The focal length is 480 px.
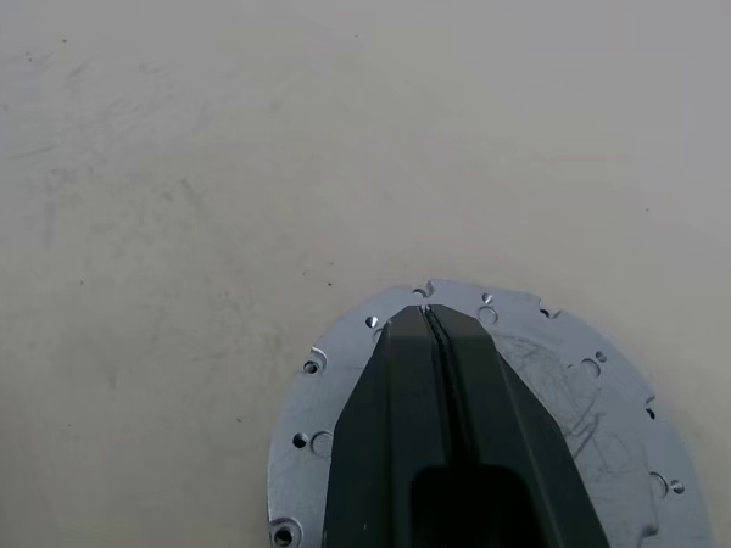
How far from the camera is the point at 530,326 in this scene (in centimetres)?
11.4

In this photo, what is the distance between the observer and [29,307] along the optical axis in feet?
0.42

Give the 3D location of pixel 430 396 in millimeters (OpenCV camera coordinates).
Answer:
(9, 16, 65)

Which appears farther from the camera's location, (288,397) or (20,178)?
(20,178)

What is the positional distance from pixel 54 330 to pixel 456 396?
0.11m

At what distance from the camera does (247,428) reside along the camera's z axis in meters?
0.11

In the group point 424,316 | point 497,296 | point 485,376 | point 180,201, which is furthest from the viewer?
point 180,201

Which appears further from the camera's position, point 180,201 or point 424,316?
point 180,201

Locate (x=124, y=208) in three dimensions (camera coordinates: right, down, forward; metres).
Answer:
(-0.075, -0.020, 0.149)

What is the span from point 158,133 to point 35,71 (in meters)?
0.06

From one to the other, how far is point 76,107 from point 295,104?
79 mm

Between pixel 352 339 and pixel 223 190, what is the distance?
0.08 m

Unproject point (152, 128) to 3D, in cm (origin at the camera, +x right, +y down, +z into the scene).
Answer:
(-7.5, -5.1, 16.8)

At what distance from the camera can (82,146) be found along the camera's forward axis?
0.16m

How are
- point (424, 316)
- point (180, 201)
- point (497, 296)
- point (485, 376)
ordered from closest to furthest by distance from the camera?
point (485, 376) < point (424, 316) < point (497, 296) < point (180, 201)

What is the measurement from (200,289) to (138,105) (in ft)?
0.28

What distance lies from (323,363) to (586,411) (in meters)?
0.06

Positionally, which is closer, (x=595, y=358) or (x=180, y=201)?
(x=595, y=358)

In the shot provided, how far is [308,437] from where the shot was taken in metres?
0.09

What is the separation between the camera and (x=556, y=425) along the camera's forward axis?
68 mm

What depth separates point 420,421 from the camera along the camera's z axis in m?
0.06

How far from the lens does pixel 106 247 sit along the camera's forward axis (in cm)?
14.1

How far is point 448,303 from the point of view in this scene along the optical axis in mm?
116
